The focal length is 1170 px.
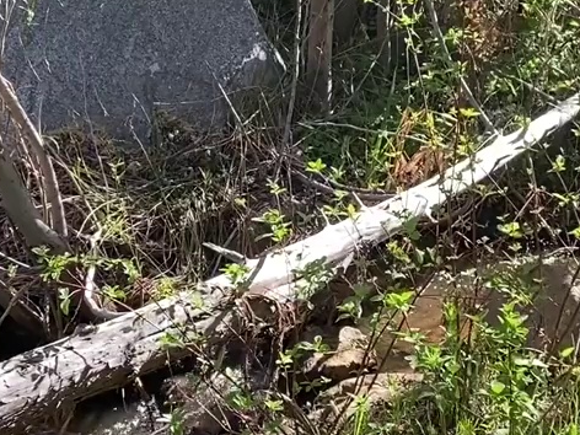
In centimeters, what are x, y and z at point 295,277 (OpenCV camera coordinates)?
(2, 19, 377)

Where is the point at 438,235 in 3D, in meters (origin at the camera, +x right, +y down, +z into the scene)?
(0.54, 0.06, 4.25)

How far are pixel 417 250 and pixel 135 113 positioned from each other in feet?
7.38

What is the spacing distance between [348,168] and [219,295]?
1.68 meters

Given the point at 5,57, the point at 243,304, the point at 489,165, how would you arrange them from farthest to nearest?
the point at 5,57 > the point at 489,165 > the point at 243,304

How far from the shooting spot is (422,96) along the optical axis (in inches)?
217

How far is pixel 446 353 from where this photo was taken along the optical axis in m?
3.34

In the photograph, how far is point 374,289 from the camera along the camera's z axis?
4.23 metres

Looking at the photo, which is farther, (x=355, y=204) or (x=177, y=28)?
(x=177, y=28)

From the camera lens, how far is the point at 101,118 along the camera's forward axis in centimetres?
547

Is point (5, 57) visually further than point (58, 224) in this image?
Yes

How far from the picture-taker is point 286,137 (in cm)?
522

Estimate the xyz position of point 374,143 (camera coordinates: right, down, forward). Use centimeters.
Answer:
(38, -33, 526)

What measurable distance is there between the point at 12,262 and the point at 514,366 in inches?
71.8

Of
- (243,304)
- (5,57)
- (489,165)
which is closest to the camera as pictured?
(243,304)

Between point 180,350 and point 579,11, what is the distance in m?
2.90

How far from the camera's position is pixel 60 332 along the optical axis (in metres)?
3.98

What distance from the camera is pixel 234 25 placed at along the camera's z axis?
5698 mm

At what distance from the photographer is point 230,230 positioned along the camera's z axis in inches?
195

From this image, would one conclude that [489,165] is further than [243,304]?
Yes

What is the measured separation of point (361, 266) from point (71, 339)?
1.00m

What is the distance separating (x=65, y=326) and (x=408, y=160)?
1914mm

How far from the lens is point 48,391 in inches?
133
